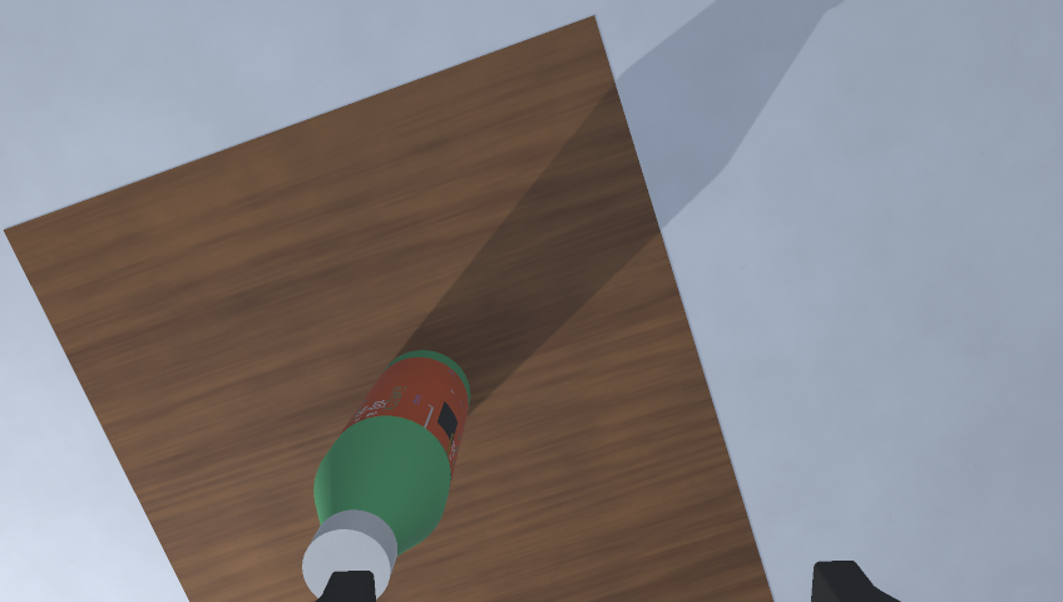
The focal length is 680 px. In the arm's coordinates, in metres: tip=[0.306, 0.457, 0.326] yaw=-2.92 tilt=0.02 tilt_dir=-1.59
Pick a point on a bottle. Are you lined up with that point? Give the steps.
Bottle: pixel (389, 469)
Where the gripper would land: (549, 304)
Error right in the picture: about -0.067 m
Error up in the picture: about -0.035 m
Picture right, in the arm's axes = (cos(yaw), sin(yaw)) = (cos(-2.92), sin(-2.92)) = (-0.976, -0.220)
Picture up, in the arm's axes = (-sin(yaw), cos(yaw)) = (0.220, -0.976)
Move = error right * picture right + error up * picture up = -0.067 * (-0.976, -0.220) + (-0.035) * (0.220, -0.976) = (0.058, 0.049) m
Goal = tip + move = (0.306, 0.457) + (0.058, 0.049) = (0.364, 0.506) m
Distance to move = sqrt(0.058^2 + 0.049^2) = 0.076 m
Lined up (within 0.02 m)? 0.076 >= 0.02, so no
